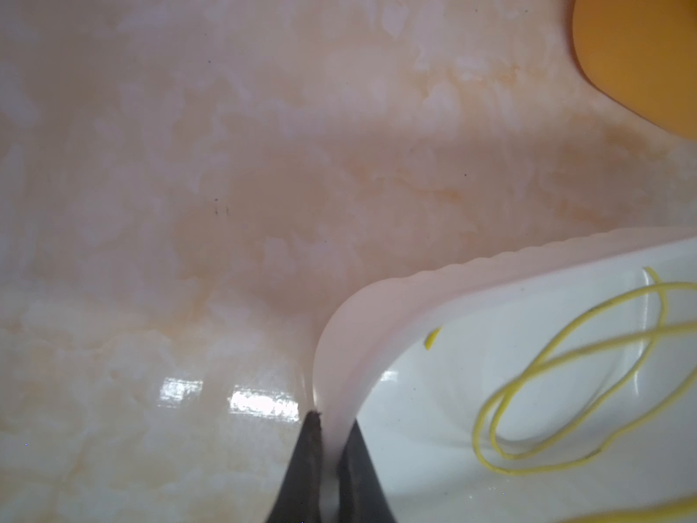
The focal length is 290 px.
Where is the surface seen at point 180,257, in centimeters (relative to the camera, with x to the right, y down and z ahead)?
(-8.3, -0.2, 13.8)

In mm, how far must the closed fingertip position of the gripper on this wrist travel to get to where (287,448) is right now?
85

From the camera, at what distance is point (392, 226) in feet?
0.543

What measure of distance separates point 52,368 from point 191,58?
150 mm

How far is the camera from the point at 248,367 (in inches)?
5.94

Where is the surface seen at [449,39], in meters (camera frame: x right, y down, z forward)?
(0.055, -0.114, 0.165)

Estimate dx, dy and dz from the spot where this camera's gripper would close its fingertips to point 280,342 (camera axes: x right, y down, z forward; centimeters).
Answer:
(-2.9, -1.1, 6.0)

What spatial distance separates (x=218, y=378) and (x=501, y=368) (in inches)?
6.75

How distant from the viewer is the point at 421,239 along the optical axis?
0.560 ft

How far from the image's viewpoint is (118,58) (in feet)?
0.408

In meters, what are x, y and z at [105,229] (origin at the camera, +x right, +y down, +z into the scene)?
(-0.113, -0.014, 0.128)

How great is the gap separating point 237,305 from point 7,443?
0.390 feet

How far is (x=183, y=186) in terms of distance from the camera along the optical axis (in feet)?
0.445

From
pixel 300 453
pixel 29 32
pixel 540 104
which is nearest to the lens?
pixel 300 453

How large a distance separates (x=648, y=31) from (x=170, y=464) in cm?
30.5

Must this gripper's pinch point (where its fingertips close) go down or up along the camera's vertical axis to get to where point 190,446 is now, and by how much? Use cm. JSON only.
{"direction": "down", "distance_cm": 3.9}

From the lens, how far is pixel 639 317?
22.2cm

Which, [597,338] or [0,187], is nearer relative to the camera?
[0,187]

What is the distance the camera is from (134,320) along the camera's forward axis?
0.134 m

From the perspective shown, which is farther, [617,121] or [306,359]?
[617,121]

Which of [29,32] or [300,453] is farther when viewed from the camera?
[29,32]

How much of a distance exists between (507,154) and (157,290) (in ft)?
0.673

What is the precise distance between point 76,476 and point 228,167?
159 millimetres

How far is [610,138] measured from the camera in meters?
0.199

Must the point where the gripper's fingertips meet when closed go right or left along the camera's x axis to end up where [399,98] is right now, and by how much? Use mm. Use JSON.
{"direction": "right", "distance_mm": 34}

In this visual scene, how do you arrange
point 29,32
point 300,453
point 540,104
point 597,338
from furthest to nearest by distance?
1. point 597,338
2. point 540,104
3. point 29,32
4. point 300,453

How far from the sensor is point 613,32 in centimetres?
16.1
